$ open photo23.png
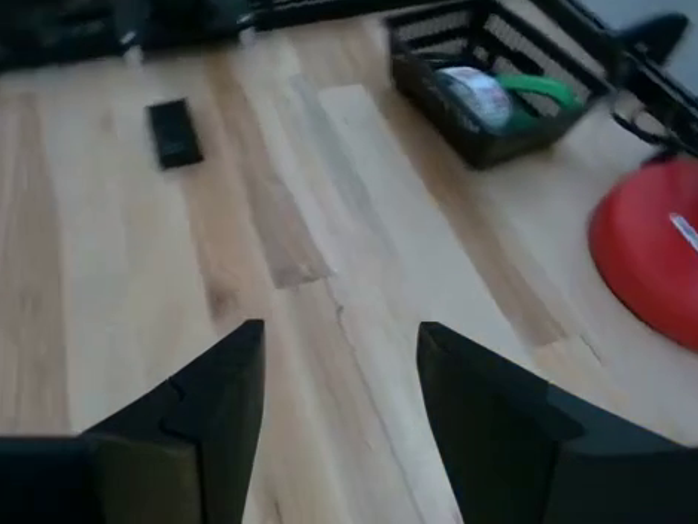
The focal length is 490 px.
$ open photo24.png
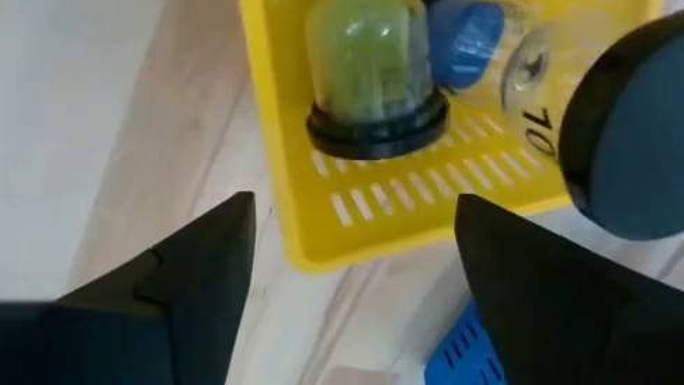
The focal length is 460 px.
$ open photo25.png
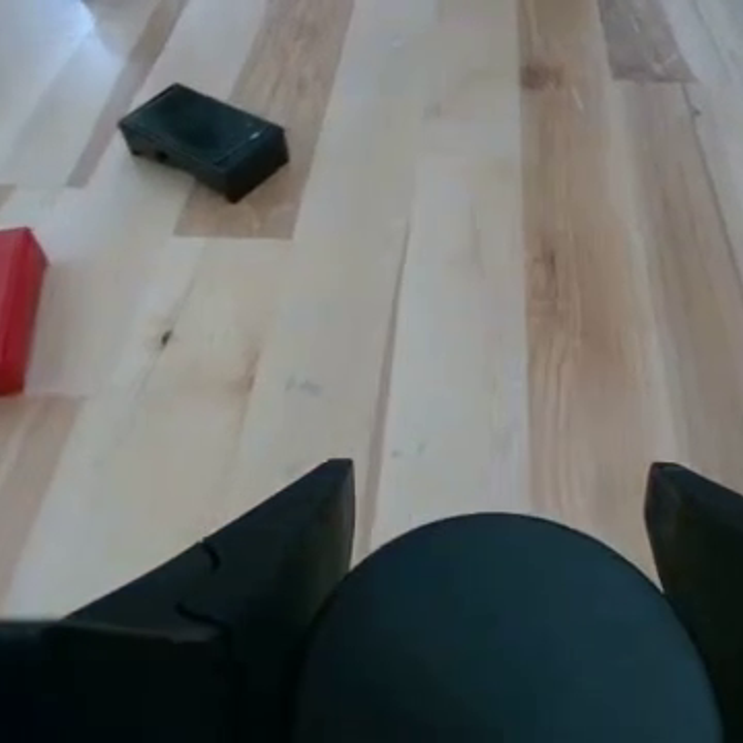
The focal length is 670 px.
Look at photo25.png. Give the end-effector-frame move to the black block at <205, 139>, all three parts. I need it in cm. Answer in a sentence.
The move that takes the tool tip to the black block at <205, 139>, in its own frame, is 10 centimetres to the left, 5 centimetres up and 18 centimetres forward.
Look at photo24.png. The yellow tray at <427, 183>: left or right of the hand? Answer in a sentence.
Relative to the end effector, the yellow tray at <427, 183> falls on the right.
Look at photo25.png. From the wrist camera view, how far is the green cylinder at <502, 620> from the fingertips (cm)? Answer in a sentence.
The distance from the fingertips to the green cylinder at <502, 620> is 4 centimetres.
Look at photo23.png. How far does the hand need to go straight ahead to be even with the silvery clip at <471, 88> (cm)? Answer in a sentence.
In the gripper's forward direction, the gap from the tips to the silvery clip at <471, 88> measures 27 centimetres.
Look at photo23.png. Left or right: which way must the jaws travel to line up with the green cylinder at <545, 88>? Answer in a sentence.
The green cylinder at <545, 88> lies to the gripper's right.
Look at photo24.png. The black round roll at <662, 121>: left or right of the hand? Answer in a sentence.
Measured against the claw, the black round roll at <662, 121> lies right.
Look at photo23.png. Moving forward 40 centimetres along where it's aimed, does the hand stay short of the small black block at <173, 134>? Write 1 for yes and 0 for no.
0
